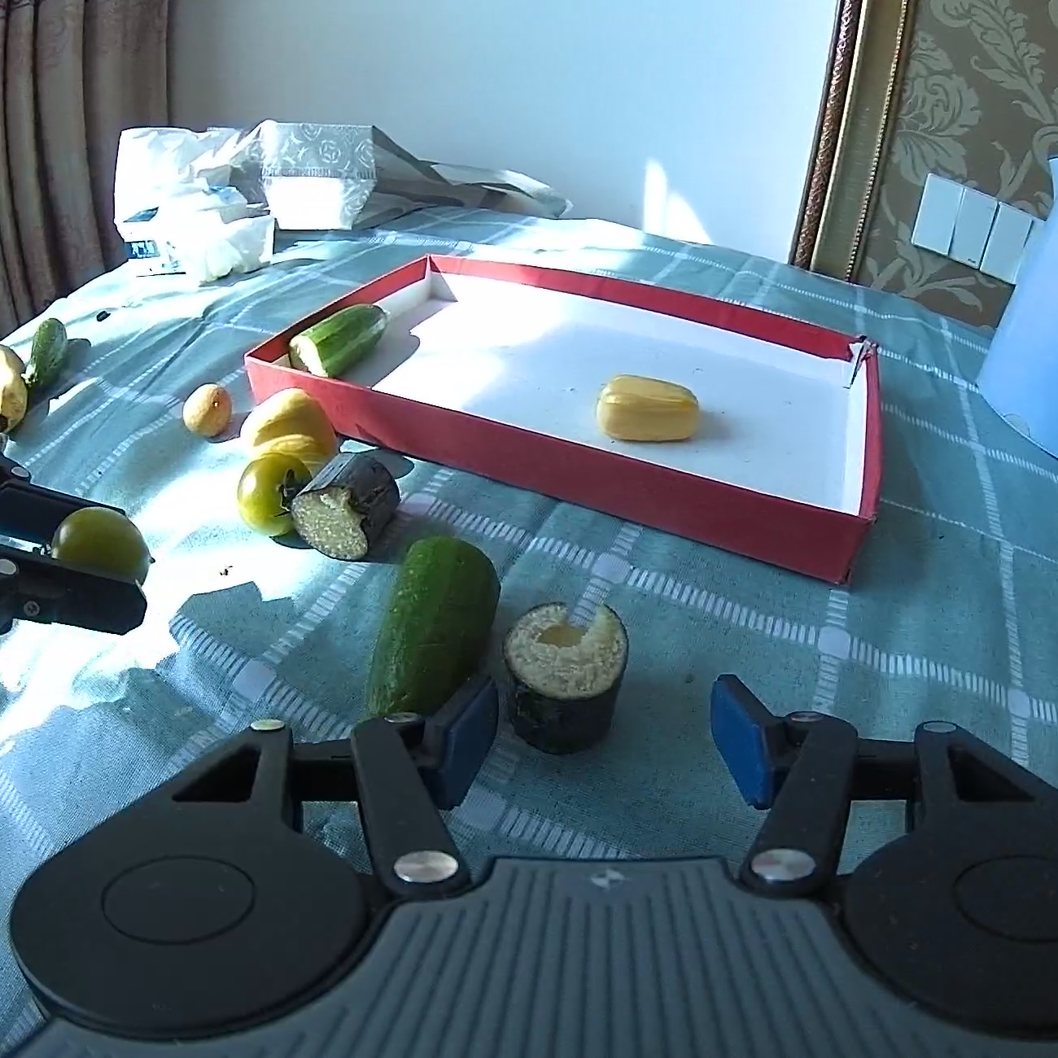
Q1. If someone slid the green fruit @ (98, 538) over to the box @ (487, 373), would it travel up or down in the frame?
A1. Up

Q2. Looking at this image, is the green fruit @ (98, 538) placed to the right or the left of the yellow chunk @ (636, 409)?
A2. Left

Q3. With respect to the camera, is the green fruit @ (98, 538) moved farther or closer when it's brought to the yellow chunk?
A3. Farther

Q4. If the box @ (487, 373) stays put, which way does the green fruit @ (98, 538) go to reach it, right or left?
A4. Right

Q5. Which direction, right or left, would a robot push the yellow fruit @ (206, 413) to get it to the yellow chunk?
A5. Right

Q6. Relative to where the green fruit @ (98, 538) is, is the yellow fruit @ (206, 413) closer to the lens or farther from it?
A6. Farther

